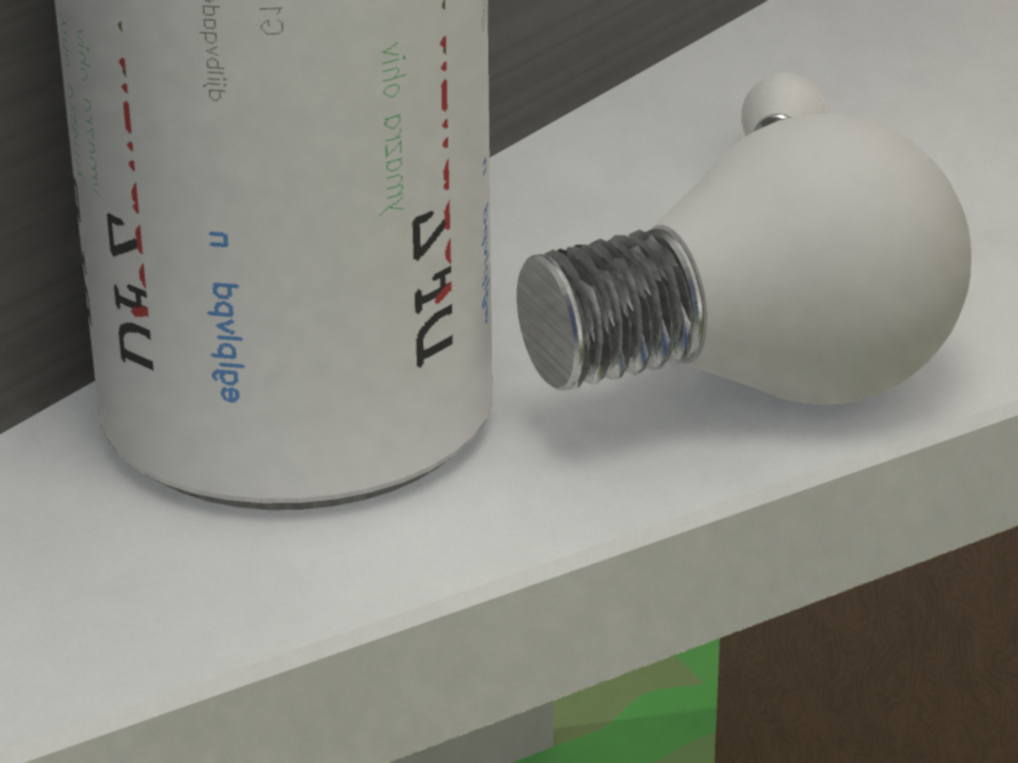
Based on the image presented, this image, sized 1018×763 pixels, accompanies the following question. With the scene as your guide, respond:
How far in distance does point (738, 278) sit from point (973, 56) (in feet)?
0.70

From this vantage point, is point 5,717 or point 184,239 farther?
point 184,239

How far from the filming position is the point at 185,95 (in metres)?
0.38

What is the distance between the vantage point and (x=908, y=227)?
42.3 centimetres

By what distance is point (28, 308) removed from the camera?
44.4cm

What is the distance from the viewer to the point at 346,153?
1.273ft

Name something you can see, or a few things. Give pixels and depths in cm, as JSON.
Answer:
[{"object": "bulb", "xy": [768, 271], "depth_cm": 42.2}]

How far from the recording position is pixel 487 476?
0.43 metres

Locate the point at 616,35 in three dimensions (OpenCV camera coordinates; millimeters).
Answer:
(27, -86, 588)

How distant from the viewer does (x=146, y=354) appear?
41.2 centimetres

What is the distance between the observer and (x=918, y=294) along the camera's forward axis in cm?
42.5

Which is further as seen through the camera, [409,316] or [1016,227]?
[1016,227]

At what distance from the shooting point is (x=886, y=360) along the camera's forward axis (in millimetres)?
430

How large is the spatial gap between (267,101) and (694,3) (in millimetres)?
255

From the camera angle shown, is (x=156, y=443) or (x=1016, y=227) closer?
(x=156, y=443)

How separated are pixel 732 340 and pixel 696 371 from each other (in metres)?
0.04

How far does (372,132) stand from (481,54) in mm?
30

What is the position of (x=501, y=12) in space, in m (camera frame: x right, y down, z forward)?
(-0.002, -0.084, 0.544)
